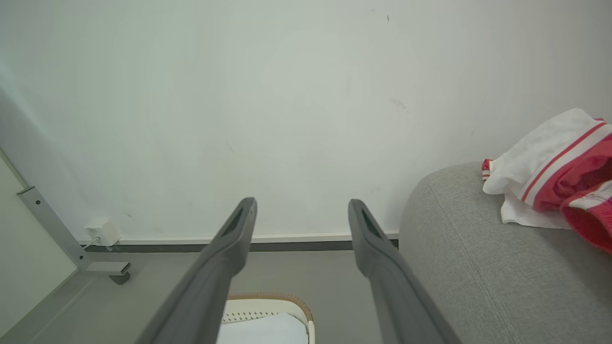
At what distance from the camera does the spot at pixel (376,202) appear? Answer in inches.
25.3 in.
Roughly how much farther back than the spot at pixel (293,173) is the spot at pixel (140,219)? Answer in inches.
7.5 in.
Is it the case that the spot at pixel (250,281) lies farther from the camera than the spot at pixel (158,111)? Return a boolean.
True
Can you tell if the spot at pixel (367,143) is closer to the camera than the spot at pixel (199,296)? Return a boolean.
False
